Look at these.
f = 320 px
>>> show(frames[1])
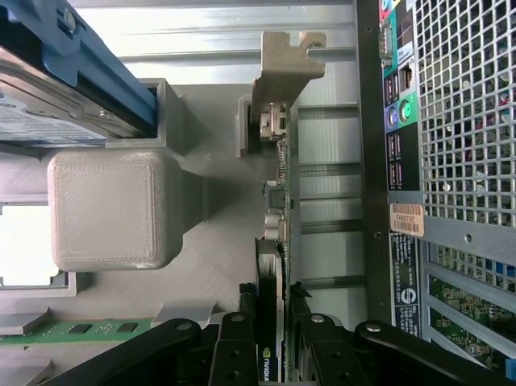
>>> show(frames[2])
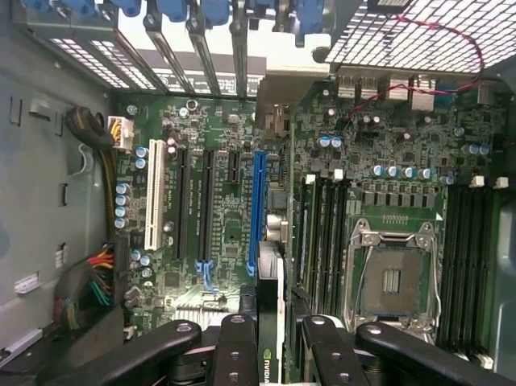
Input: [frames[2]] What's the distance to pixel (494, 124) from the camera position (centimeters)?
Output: 26.5 centimetres
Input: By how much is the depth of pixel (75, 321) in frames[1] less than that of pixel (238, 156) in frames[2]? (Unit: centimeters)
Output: 4.7 centimetres
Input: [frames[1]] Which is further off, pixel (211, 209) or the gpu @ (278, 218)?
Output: Pixel (211, 209)
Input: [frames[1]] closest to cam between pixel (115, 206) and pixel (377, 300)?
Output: Pixel (115, 206)
